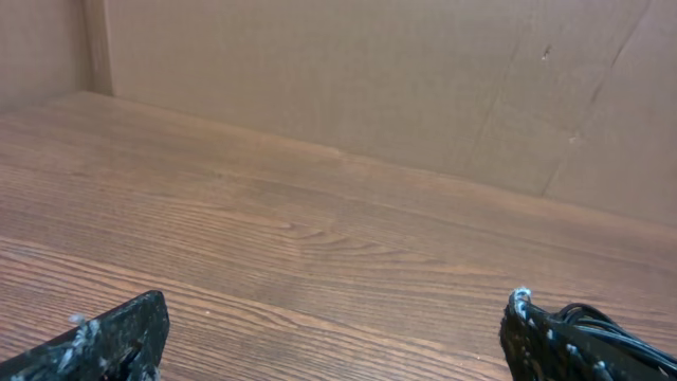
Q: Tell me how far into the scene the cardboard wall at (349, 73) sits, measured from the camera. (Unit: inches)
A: 22.4
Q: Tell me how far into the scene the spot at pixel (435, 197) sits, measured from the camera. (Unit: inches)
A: 20.9
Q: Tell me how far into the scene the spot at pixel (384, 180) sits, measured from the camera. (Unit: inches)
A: 21.6
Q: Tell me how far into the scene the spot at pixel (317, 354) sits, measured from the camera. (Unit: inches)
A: 10.7
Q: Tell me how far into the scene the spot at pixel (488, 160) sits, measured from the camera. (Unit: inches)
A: 23.7
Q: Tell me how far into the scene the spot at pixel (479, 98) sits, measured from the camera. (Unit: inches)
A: 22.0
